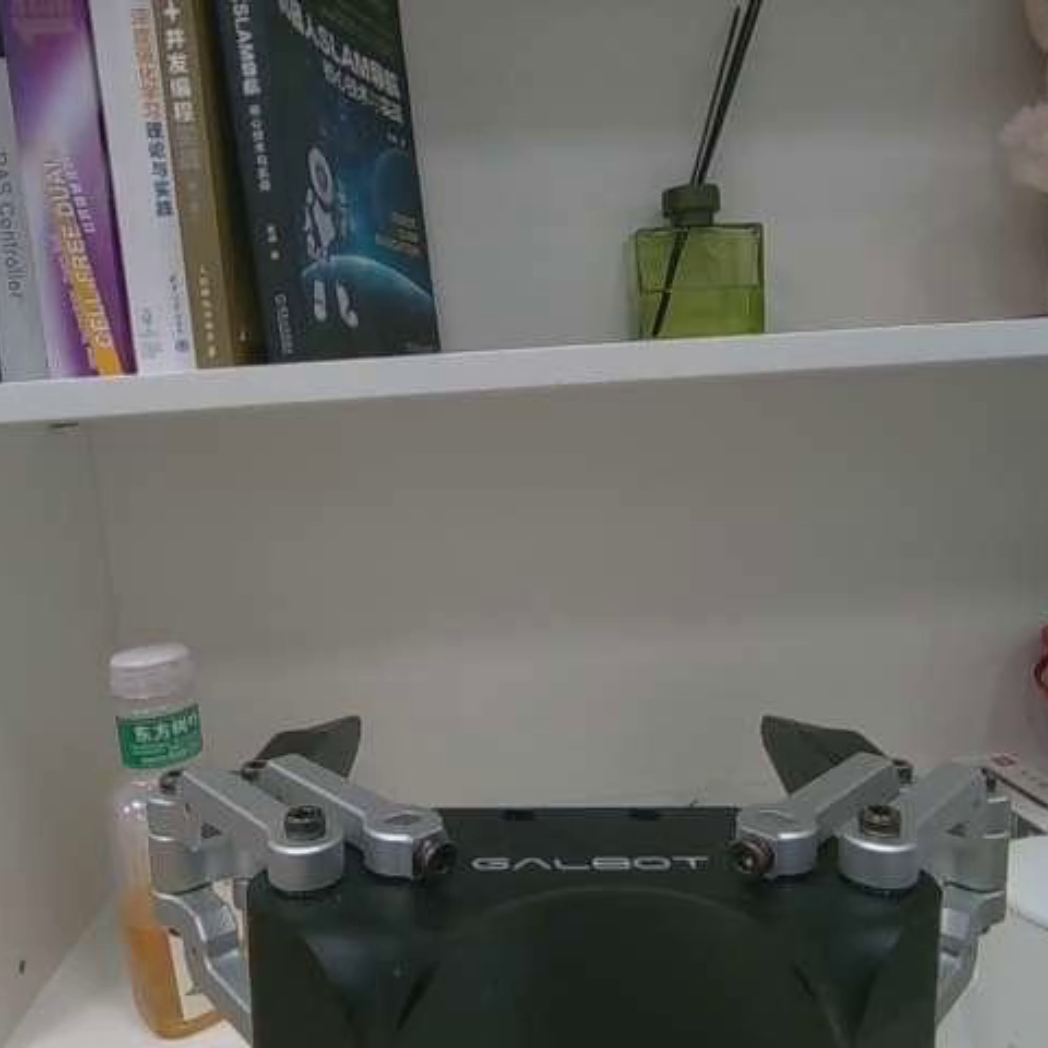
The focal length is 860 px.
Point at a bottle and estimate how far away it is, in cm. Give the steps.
Location: (697, 274)
Edges: (633, 262), (762, 258)
Apparent size = √((762 − 633)² + (262 − 258)²) = 129 px
Physical size ≈ 9.0 cm
Depth = focal length × physical size ÷ apparent size = 860 × 9.0 ÷ 129 = 60.0 cm
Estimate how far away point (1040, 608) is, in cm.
69.9
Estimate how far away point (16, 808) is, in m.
0.487
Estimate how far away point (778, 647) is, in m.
0.687
